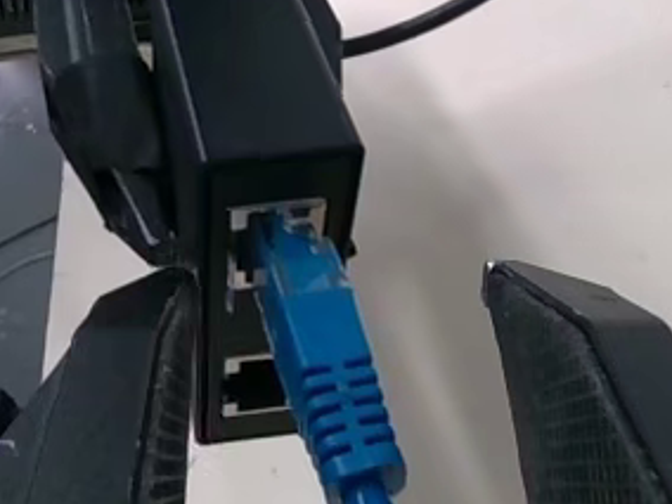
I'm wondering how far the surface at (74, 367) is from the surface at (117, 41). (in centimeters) 7.3 centimeters or so.
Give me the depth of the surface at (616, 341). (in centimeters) Looks like 7.9 centimeters.
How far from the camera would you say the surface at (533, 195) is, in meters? 0.268 meters from the camera.
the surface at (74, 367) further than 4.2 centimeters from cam yep
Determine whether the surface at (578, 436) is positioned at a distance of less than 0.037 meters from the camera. nope
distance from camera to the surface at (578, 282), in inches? It's about 3.7 inches away.
